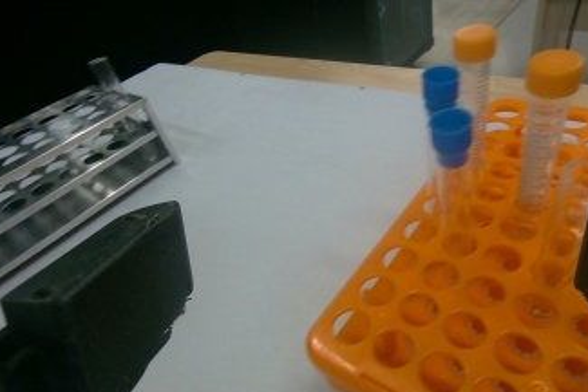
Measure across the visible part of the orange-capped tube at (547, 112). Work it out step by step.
Real size ≈ 8.2 cm
Endpoints: (527, 210), (560, 49)
Size in pixels = √((560 - 527)² + (210 - 49)²) = 164 px
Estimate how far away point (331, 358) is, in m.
0.171
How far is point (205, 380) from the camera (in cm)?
22.4
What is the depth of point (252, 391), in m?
0.215
